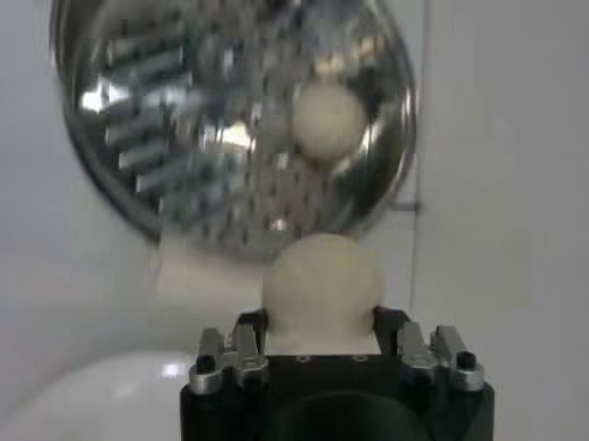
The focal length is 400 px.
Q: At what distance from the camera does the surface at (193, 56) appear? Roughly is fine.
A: 37 cm
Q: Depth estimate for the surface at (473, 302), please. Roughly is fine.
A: 61 cm
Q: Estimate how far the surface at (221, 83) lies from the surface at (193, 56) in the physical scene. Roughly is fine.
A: 3 cm
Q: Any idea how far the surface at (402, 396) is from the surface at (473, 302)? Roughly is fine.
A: 52 cm
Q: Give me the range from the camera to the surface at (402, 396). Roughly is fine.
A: 14 cm
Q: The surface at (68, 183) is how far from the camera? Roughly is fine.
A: 44 cm
